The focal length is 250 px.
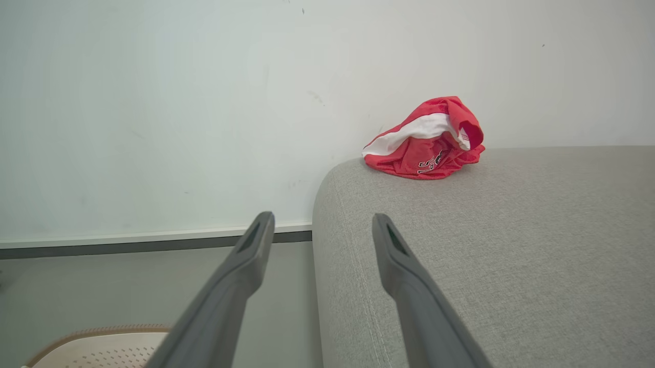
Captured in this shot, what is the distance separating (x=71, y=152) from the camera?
0.57 meters

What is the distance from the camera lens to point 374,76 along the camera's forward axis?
555 mm

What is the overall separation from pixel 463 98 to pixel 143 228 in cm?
93.6

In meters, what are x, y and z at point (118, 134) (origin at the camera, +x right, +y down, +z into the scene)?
(-0.481, -0.162, 0.565)

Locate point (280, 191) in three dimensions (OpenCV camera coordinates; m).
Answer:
(-0.125, -0.034, 0.692)

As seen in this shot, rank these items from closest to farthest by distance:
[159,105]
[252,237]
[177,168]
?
[252,237] < [159,105] < [177,168]

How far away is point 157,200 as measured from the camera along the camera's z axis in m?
0.67

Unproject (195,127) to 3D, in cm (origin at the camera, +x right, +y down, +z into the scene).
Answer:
(-30.4, -17.9, 57.7)

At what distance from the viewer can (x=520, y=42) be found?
0.54 m

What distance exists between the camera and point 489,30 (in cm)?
52.1

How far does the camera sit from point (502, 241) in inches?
10.24

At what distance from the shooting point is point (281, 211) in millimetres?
726

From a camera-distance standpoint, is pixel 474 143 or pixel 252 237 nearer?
pixel 252 237

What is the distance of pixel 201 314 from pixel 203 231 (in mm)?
747

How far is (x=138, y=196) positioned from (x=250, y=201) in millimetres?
293

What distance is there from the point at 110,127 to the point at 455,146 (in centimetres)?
71.8

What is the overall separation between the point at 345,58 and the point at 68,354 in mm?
745

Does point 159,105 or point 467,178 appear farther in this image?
point 159,105

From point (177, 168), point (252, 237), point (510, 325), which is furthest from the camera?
point (177, 168)

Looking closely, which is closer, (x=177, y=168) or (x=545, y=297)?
(x=545, y=297)

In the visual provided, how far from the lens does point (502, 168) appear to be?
0.39 meters

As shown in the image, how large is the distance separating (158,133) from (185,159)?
0.08 m

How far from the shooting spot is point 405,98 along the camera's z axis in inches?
23.16
